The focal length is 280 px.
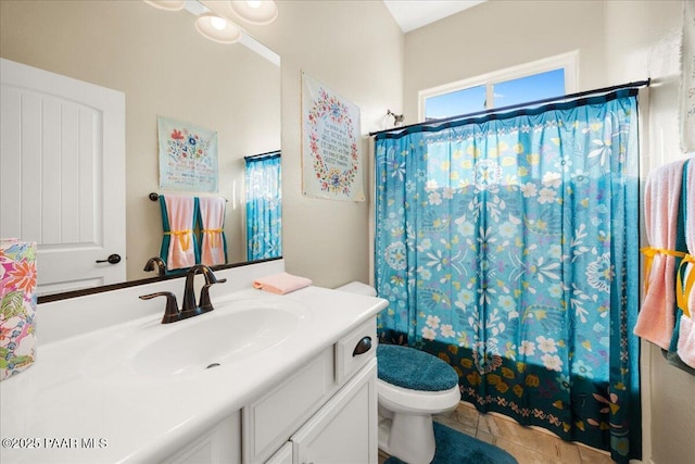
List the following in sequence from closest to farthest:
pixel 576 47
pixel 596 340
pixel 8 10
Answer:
pixel 8 10 → pixel 596 340 → pixel 576 47

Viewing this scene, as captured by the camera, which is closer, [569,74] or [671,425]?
[671,425]

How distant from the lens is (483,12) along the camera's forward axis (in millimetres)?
2152

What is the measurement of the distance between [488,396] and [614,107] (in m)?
1.66

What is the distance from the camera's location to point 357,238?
76.2 inches

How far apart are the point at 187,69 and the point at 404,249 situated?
58.0 inches

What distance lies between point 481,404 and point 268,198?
1.70 m

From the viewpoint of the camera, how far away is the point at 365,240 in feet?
6.68

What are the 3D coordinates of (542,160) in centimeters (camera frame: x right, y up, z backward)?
(104, 38, -148)

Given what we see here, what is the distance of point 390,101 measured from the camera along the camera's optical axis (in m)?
2.28

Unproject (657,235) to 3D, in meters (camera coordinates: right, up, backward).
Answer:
(1.15, -0.01, -1.03)

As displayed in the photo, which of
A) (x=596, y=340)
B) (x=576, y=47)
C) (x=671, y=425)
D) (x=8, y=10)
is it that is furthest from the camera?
(x=576, y=47)

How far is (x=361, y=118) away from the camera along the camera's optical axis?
1.92 metres

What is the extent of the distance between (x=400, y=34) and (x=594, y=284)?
238 centimetres

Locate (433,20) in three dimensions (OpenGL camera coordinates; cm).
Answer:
(72, 177, -233)

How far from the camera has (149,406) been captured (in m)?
0.44

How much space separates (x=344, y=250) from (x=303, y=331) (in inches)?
41.8

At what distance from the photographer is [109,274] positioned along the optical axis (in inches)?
31.5

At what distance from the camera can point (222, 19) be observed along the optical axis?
3.51ft

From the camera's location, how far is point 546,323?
4.85ft

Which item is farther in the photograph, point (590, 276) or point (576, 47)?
point (576, 47)

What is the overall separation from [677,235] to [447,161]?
102cm
